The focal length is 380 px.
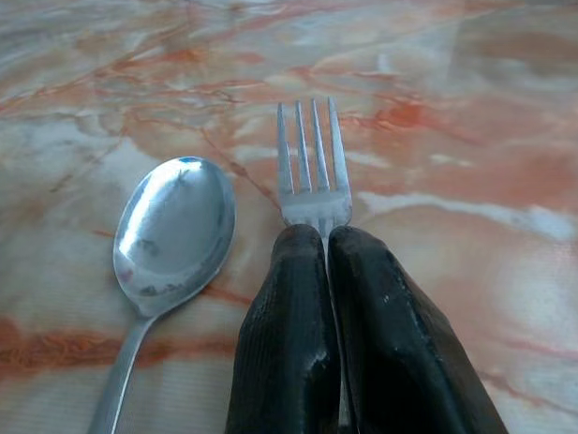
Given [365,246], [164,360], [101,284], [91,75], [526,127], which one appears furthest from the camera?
[91,75]

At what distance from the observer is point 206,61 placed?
26.9 centimetres

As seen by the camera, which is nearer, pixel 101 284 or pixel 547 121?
pixel 101 284

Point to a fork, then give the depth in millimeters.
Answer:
(317,205), 138 millimeters

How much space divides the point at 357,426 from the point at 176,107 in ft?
0.639

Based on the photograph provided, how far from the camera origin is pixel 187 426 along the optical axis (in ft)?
0.307

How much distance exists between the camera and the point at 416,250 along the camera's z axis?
0.420 feet

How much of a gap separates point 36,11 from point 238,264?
46.0 centimetres

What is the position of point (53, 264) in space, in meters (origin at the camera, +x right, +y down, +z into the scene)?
(-0.084, 0.017, 0.135)

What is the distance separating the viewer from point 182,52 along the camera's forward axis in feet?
0.941

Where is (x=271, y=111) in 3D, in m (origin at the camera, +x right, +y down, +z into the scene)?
(-0.010, -0.058, 0.208)

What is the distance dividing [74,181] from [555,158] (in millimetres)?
211

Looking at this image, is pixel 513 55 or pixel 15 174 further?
pixel 513 55

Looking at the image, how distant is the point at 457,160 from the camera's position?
163 mm

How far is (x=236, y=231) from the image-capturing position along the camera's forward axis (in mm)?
139

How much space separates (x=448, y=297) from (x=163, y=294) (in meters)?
0.085

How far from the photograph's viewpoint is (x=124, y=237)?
121mm

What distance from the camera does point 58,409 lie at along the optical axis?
9.8 centimetres
